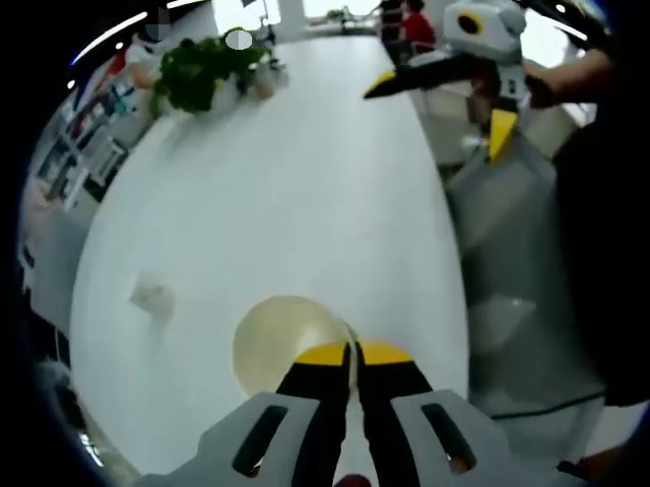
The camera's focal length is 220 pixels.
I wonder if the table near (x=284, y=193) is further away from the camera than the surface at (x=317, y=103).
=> Nope
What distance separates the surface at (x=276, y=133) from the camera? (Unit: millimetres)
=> 411
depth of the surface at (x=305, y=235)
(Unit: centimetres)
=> 29.6
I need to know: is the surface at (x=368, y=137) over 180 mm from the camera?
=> Yep
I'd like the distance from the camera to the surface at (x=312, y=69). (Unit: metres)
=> 0.621
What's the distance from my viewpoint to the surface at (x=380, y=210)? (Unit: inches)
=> 12.2
